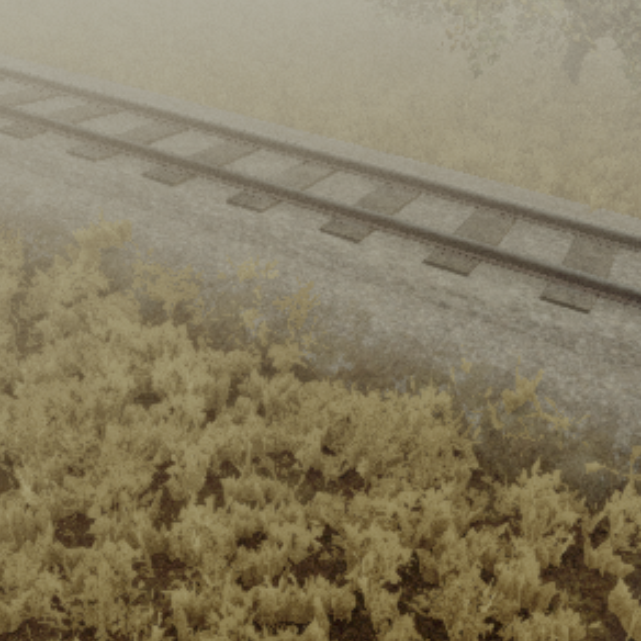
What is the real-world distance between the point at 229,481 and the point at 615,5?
46.6 ft

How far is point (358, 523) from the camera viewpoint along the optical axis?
4.97m

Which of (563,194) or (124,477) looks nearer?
(124,477)

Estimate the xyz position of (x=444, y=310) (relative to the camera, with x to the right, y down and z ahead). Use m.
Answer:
(1.38, -0.11, 7.55)

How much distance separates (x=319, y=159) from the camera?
10.6 metres

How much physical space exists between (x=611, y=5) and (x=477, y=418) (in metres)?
13.5

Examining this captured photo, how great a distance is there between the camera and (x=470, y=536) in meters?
5.33

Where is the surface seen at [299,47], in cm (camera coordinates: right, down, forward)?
(-49, -735, 1875)

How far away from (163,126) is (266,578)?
8513 millimetres

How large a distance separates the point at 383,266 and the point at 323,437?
2616 millimetres

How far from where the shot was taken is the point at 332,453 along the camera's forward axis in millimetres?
6385

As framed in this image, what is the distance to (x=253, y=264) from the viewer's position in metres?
7.82

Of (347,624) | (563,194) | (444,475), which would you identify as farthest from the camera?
(563,194)

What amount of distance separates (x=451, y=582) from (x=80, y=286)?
5.34 meters

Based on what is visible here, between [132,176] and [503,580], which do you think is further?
[132,176]

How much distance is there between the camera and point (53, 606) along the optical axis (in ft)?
16.4

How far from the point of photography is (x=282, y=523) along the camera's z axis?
18.1ft

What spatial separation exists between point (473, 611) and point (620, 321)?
395 cm

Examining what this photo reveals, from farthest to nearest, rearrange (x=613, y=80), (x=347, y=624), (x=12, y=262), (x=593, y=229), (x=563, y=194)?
(x=613, y=80)
(x=563, y=194)
(x=593, y=229)
(x=12, y=262)
(x=347, y=624)

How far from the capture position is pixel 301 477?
6.02 metres

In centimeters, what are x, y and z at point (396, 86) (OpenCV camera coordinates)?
(189, -568, 1677)

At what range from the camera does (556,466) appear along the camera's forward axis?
611 cm
